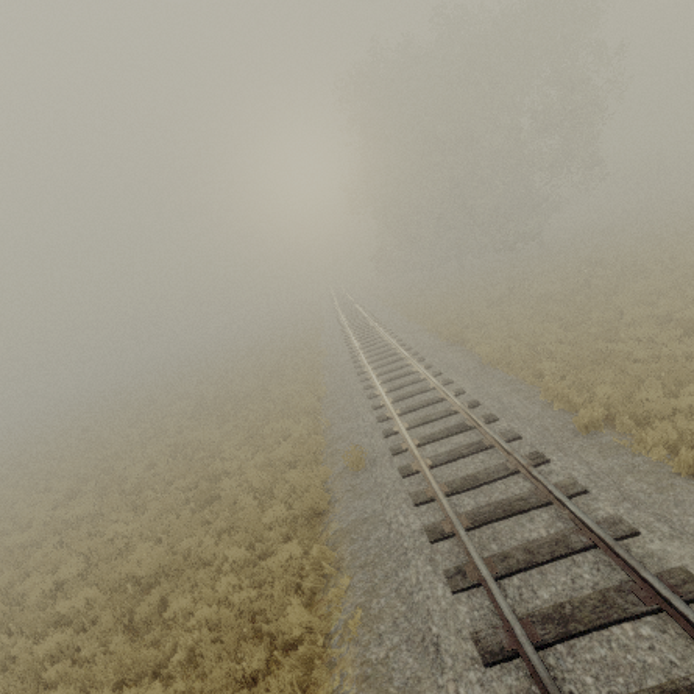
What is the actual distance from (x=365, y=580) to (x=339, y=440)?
21.2 feet

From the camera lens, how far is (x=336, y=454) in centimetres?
1286

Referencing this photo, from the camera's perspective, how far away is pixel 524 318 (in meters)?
21.1

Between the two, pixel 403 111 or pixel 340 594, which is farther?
pixel 403 111

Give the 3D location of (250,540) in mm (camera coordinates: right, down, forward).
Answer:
(-2087, 4177, 10248)

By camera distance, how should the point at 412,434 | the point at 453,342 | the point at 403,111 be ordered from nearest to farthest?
1. the point at 412,434
2. the point at 453,342
3. the point at 403,111

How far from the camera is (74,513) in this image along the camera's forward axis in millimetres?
15017

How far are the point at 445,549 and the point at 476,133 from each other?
33.4 meters

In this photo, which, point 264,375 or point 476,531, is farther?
point 264,375

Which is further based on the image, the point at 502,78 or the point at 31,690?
the point at 502,78

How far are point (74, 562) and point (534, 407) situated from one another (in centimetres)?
1172

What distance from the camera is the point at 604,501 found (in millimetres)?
7199

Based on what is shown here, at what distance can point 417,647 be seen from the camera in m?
5.78

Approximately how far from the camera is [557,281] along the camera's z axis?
24.7 meters

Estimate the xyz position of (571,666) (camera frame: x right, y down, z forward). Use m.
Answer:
(2.24, 3.21, 4.79)

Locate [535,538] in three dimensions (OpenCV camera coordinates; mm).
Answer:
(2628, 2709, 6864)

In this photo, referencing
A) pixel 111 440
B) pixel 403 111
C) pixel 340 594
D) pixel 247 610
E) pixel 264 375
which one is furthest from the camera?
pixel 403 111

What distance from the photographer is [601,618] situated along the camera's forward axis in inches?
204

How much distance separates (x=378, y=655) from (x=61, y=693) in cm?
512

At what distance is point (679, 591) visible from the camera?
17.1 ft

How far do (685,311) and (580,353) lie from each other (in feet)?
9.49
